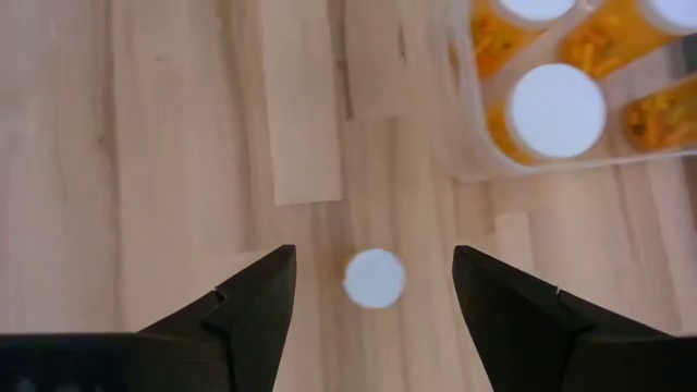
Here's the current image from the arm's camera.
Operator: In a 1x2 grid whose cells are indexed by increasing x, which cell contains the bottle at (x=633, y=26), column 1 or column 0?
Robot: column 1
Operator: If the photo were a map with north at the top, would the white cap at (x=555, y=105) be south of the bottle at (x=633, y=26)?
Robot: yes
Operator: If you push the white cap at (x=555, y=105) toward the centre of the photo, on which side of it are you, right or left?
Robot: right
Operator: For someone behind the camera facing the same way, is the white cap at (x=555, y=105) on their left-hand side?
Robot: no
